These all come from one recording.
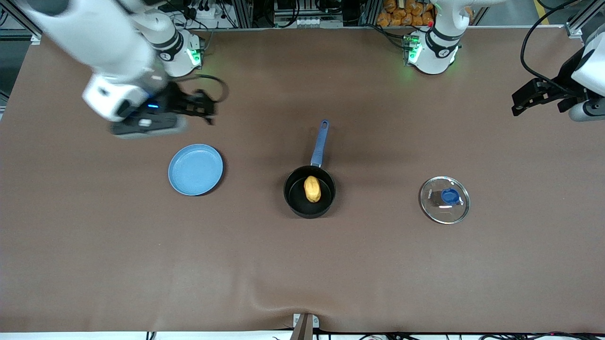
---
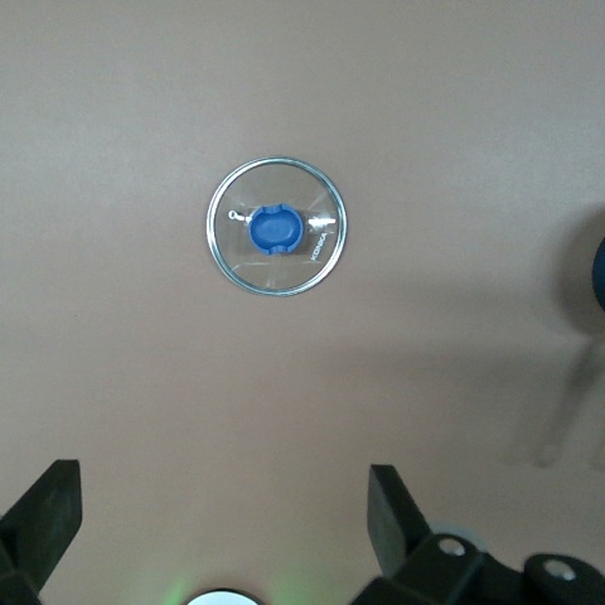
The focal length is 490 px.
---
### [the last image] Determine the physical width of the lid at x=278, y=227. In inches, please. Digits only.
6.8

